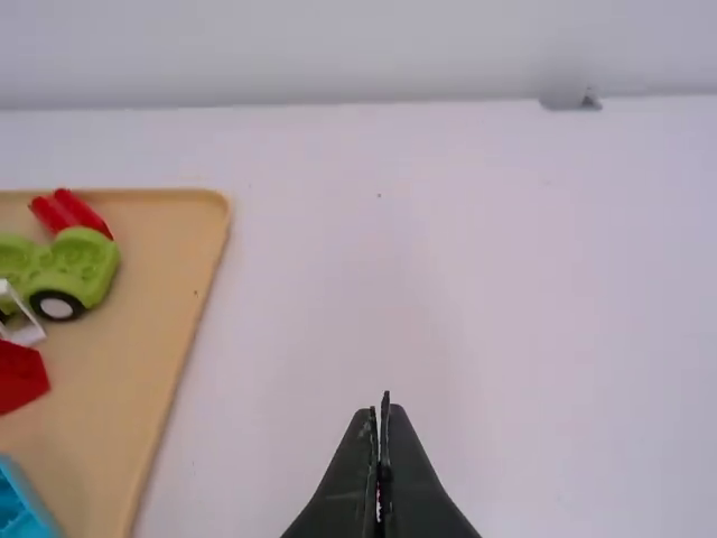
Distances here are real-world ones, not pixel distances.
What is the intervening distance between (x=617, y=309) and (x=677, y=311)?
0.127 feet

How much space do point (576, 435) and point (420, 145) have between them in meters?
0.290

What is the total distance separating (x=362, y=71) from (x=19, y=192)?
0.358 m

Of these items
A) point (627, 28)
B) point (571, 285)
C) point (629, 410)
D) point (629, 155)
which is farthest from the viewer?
point (627, 28)

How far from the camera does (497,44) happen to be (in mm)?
487

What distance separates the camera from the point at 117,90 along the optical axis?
503mm

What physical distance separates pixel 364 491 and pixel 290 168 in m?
0.360

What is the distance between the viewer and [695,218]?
0.347 meters

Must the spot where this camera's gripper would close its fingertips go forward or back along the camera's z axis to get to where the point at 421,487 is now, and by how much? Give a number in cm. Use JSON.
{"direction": "back", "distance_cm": 3.3}

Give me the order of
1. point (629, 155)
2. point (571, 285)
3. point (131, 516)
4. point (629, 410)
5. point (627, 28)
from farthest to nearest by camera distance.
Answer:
point (627, 28), point (629, 155), point (571, 285), point (629, 410), point (131, 516)

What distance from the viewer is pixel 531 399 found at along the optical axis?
24.1cm

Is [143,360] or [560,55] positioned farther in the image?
[560,55]

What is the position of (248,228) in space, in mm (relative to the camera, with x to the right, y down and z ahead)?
(-93, -35, 338)

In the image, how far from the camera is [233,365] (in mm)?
256

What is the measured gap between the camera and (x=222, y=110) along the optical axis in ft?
1.537

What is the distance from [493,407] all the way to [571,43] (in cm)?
44.6

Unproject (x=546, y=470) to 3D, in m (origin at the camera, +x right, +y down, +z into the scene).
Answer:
(0.088, 0.098, 0.215)

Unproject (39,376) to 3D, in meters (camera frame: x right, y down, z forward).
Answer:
(-0.182, 0.057, 0.239)

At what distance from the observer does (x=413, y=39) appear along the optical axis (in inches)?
18.86

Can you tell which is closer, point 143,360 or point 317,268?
point 143,360

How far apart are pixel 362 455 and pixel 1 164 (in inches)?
19.10

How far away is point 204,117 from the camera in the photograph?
0.458m

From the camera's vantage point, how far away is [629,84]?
1.717 ft

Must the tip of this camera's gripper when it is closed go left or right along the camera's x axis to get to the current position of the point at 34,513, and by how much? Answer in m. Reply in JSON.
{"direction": "left", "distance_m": 0.140}

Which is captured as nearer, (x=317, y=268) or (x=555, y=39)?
(x=317, y=268)

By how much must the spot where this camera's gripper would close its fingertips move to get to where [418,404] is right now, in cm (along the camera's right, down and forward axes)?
(2.7, 3.7, 14.5)

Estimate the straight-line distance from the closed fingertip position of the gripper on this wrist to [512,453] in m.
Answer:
0.157
